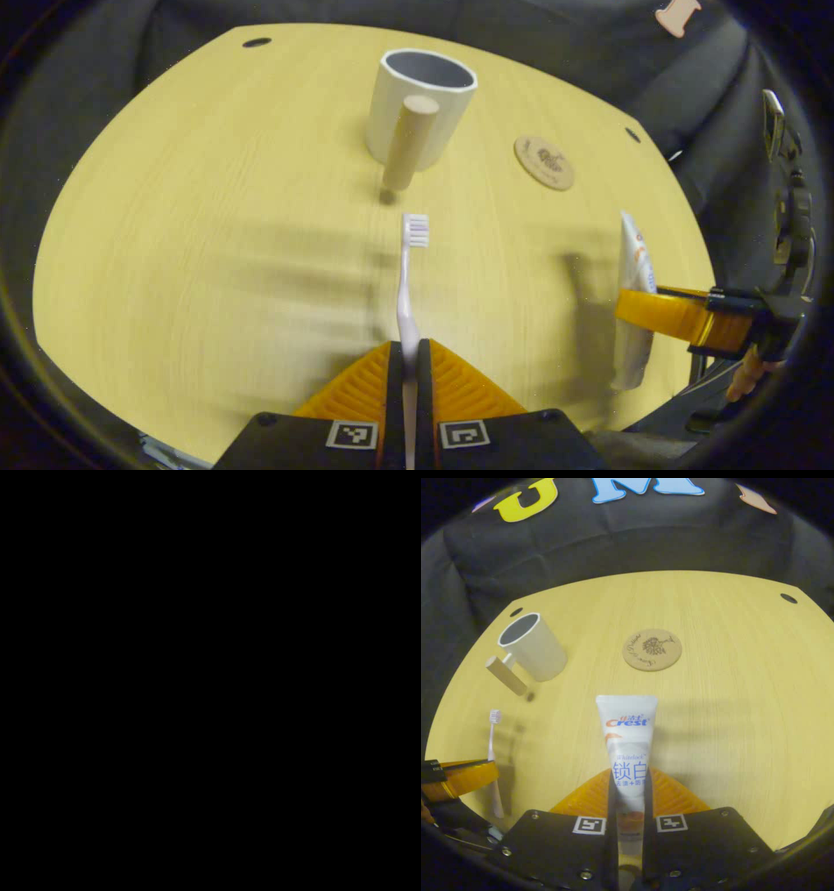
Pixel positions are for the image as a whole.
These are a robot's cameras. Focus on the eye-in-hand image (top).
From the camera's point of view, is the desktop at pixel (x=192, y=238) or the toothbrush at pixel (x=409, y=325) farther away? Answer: the desktop
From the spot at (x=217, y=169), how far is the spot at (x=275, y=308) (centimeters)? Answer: 15.1 cm
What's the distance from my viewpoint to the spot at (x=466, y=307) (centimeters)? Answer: 19.9 cm
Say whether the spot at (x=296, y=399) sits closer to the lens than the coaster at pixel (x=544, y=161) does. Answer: yes
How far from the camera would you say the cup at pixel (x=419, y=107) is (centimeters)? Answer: 14.4 cm
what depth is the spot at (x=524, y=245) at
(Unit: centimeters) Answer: 24.0 cm
